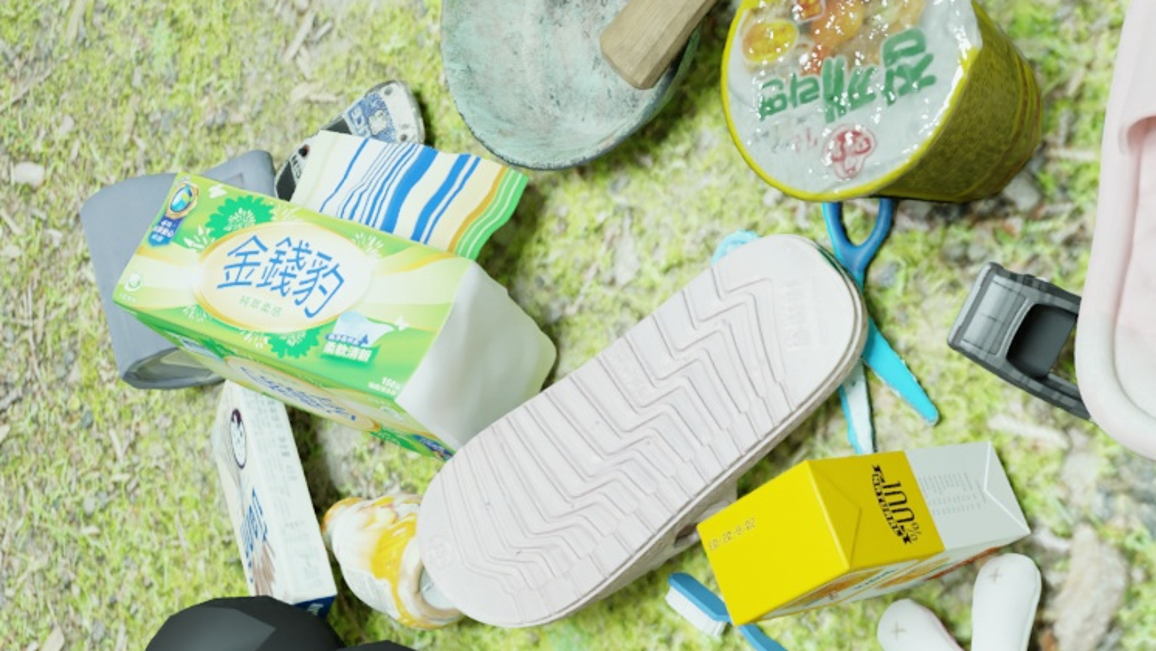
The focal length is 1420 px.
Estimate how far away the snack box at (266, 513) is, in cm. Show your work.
Endpoints: (234, 383), (297, 606)
Actual span ≈ 12.7 cm
Span in the image = √((297 − 234)² + (606 − 383)²) = 232 px
Distance from the camera = focal length × actual span / span in the image = 1420 × 12.7 / 232 = 77.7 cm
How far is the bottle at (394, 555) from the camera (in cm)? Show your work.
Endpoints: (365, 498), (413, 628)
Actual span ≈ 7.1 cm
Span in the image = √((413 − 365)² + (628 − 498)²) = 139 px
Distance from the camera = focal length × actual span / span in the image = 1420 × 7.1 / 139 = 72.5 cm
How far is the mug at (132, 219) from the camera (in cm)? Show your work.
Endpoints: (174, 174), (174, 388)
Actual span ≈ 12.5 cm
Span in the image = 388 − 174 = 214 px
Distance from the camera = focal length × actual span / span in the image = 1420 × 12.5 / 214 = 82.9 cm
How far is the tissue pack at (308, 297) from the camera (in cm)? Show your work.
Endpoints: (136, 244), (540, 389)
Actual span ≈ 21.3 cm
Span in the image = √((540 − 136)² + (389 − 244)²) = 429 px
Distance from the camera = focal length × actual span / span in the image = 1420 × 21.3 / 429 = 70.5 cm
